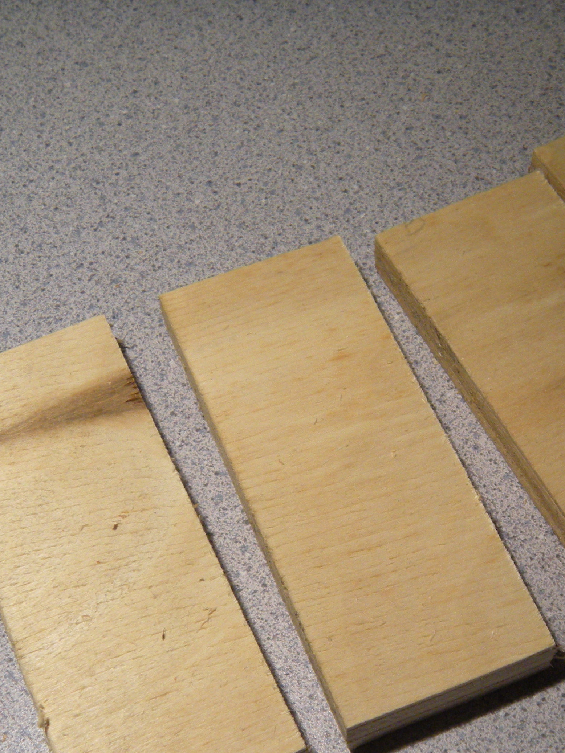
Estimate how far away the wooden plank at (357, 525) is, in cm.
30.3
